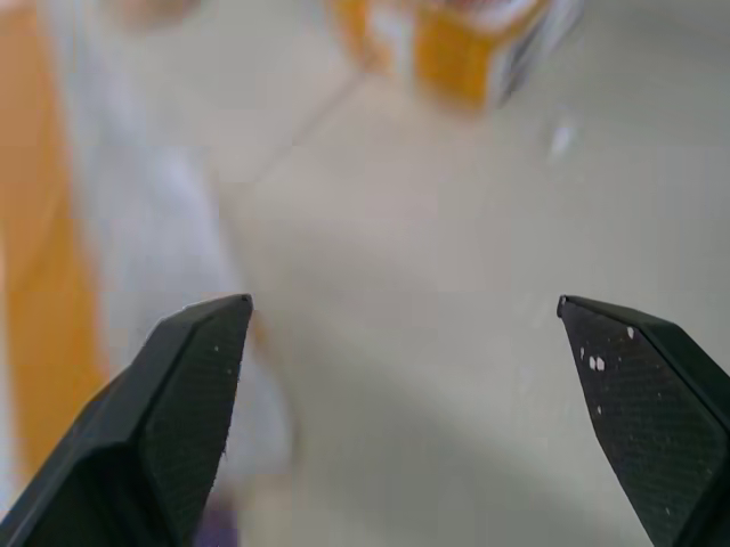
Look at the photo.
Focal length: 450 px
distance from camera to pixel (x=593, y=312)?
0.090m.
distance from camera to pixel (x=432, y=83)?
0.346m.
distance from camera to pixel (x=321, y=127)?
0.369m.
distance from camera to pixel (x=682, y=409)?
0.065m.
